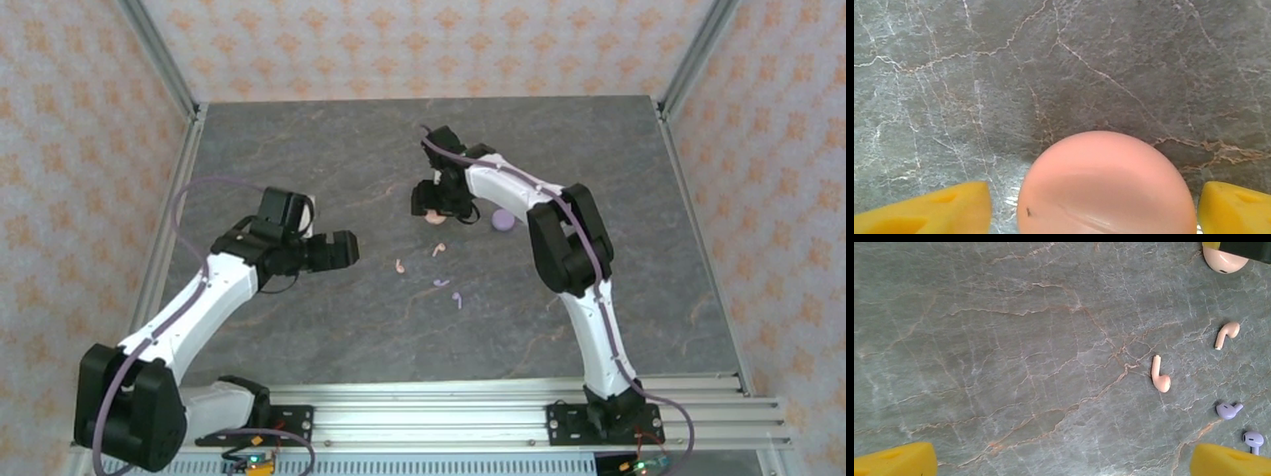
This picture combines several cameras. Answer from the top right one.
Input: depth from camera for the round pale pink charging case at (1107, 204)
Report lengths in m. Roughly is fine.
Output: About 0.08 m
